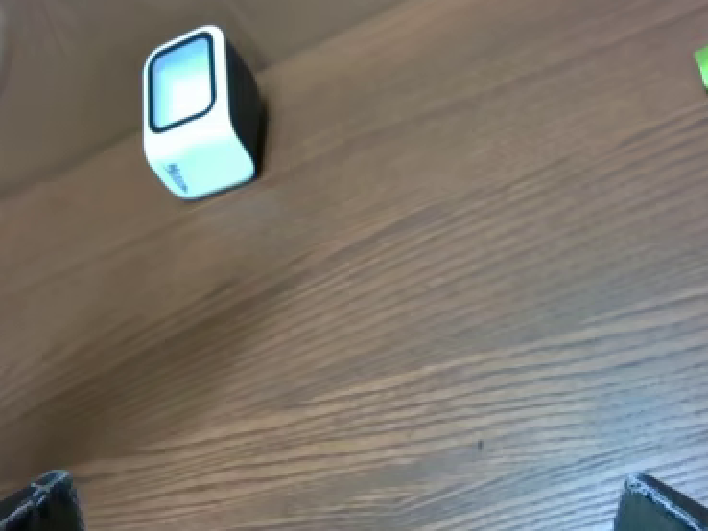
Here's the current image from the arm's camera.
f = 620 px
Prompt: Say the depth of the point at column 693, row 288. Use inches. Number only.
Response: 13.0

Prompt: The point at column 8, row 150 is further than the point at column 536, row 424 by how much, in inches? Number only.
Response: 14.8

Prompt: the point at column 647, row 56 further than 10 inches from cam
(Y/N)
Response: Y.

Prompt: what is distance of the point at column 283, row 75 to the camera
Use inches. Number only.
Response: 24.2

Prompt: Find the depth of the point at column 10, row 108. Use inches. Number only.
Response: 26.0

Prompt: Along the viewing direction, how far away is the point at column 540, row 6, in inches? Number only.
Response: 19.7

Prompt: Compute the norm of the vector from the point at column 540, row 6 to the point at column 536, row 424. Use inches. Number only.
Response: 13.4

